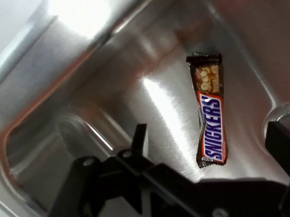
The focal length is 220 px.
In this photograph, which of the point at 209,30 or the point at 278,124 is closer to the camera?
the point at 278,124

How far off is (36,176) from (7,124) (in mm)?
67

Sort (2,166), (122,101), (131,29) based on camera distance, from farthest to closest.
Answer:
1. (122,101)
2. (131,29)
3. (2,166)

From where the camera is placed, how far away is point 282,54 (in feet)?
0.67

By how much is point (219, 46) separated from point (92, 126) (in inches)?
6.37

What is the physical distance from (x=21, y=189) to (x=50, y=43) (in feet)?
0.45

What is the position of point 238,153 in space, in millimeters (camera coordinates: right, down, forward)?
(113, 54, 258)

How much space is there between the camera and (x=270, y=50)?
0.20 metres

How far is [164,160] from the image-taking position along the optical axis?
28.1 centimetres

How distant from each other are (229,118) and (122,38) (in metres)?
0.14

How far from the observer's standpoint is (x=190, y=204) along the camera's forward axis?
72 mm

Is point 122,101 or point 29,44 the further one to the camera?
point 122,101

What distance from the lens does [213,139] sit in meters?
0.23

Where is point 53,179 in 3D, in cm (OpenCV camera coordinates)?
(-8.8, 6.8, 22.2)

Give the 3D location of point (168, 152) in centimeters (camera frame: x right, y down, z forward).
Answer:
(2.9, 5.5, 27.6)

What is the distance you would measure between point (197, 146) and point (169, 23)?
0.475 feet

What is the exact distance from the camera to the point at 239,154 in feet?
0.85

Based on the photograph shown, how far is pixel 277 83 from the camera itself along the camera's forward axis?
21.5 cm

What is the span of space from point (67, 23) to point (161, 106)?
0.499ft

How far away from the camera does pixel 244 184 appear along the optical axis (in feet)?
0.30

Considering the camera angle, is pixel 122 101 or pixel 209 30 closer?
pixel 209 30

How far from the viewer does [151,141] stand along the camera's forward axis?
0.27m

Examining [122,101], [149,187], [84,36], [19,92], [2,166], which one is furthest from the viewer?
[122,101]
